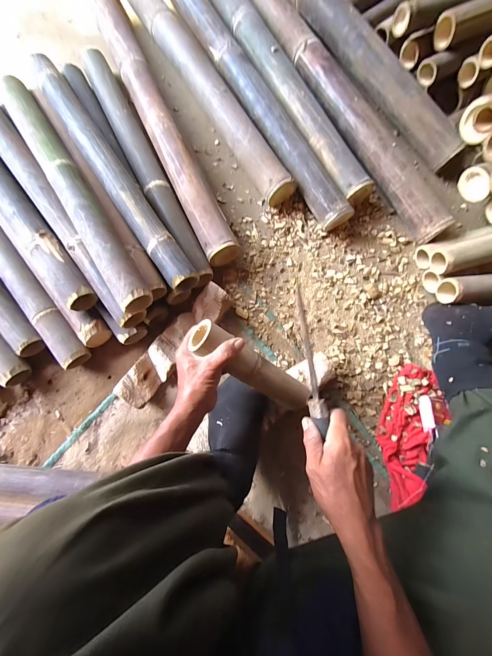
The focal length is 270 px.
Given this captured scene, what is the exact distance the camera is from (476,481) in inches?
15.38

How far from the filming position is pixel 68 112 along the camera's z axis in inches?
22.78

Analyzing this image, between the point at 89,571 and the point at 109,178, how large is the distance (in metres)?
0.630

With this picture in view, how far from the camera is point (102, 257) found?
1.566 feet

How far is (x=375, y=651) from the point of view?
278 millimetres

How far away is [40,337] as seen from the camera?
22.43 inches

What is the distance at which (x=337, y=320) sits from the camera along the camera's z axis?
2.034 ft

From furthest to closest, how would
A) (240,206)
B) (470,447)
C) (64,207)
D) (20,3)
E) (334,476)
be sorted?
1. (20,3)
2. (240,206)
3. (64,207)
4. (470,447)
5. (334,476)

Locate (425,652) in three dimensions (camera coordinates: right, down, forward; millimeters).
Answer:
(181, 326, 270)

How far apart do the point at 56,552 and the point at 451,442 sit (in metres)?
0.536

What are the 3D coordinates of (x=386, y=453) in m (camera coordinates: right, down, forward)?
(0.291, 0.261, 0.558)

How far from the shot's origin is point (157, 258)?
52.2cm

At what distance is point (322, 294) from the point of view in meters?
0.629

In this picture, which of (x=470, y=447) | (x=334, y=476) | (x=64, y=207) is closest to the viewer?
(x=334, y=476)

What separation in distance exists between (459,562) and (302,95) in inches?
35.87

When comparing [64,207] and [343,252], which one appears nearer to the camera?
[64,207]

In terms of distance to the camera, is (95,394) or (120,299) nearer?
(120,299)

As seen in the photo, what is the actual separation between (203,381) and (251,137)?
0.565 metres

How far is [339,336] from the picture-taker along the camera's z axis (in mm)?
612

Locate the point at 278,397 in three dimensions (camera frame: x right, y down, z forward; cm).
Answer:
(5.9, 12.6, 49.0)

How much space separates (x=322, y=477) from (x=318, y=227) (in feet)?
1.738

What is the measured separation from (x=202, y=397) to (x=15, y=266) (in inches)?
21.39

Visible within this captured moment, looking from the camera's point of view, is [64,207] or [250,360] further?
[64,207]
